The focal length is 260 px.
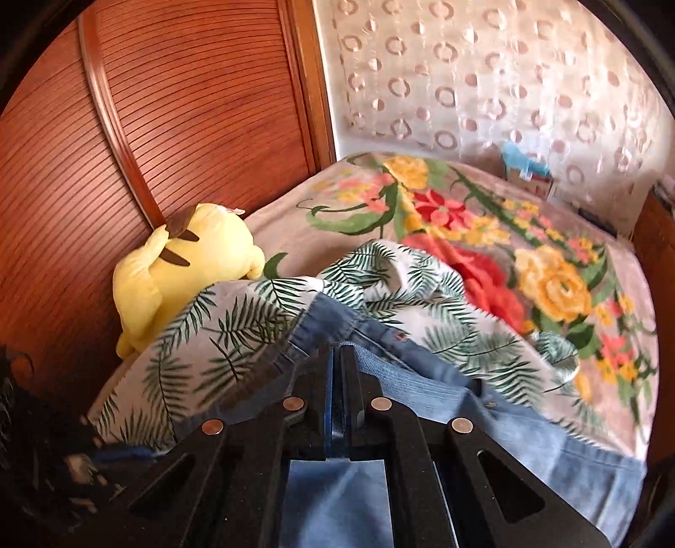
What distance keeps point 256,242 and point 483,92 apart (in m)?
1.496

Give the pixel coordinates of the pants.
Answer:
[422, 375]

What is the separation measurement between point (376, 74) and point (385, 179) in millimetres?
1049

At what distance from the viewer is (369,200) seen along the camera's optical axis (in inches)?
31.13

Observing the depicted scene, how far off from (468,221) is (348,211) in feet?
1.293

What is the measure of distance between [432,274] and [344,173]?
621mm

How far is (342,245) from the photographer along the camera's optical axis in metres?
0.653

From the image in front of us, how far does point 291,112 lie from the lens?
74.1 cm

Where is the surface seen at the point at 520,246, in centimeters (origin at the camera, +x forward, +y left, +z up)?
(65.2, -58.1, 12.6)

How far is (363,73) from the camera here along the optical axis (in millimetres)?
1261

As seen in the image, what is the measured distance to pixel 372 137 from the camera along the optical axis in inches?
64.15

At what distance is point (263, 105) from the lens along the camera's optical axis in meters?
0.635

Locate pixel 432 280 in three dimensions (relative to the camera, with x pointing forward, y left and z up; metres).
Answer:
(0.490, -0.194, 0.013)

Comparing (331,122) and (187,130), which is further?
(331,122)

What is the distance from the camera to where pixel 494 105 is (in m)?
1.003

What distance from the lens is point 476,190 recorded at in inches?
32.21

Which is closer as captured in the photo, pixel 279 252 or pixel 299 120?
pixel 279 252

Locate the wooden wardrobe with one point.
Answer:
(127,127)

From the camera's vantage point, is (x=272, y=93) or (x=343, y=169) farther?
(x=343, y=169)
